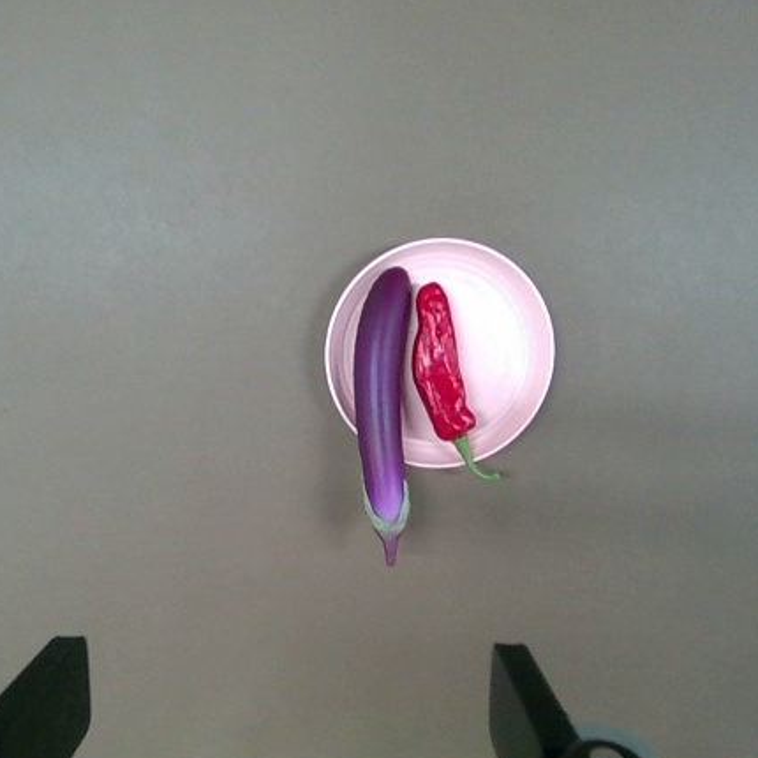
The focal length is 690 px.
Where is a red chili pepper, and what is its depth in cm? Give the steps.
Location: (439, 381)
Edges: (418, 295), (469, 468)
Span in pixels = √((469 − 418)² + (468 − 295)²) = 180 px
Actual span ≈ 15.6 cm
Distance from the camera = focal length × actual span ÷ span in pixels = 690 × 15.6 ÷ 180 = 59.8 cm
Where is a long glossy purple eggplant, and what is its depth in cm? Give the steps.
Location: (385, 319)
Edges: (380, 536), (383, 272)
Span in pixels = √((383 − 380)² + (536 − 272)²) = 264 px
Actual span ≈ 22.1 cm
Distance from the camera = focal length × actual span ÷ span in pixels = 690 × 22.1 ÷ 264 = 57.8 cm
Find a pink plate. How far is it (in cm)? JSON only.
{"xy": [501, 321], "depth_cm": 60.8}
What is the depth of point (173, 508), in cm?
64.3
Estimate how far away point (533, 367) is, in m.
0.60
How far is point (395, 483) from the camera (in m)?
0.57
